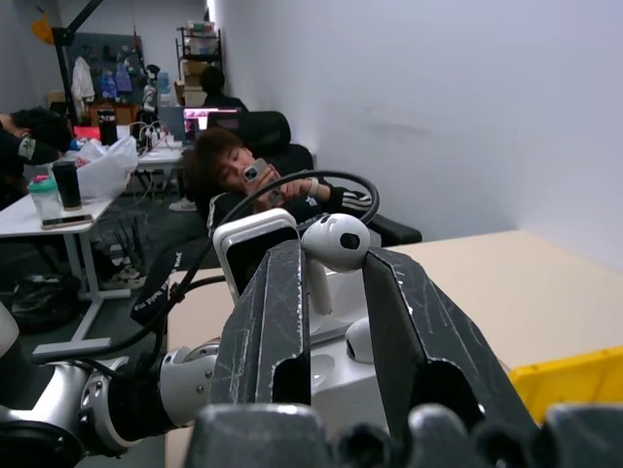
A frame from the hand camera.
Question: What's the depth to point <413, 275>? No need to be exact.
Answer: Approx. 3 inches

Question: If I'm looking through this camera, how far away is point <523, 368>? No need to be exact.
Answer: Approx. 13 inches

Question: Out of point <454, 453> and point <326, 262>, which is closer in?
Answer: Point <454, 453>

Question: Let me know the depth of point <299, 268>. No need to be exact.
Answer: Approx. 3 inches

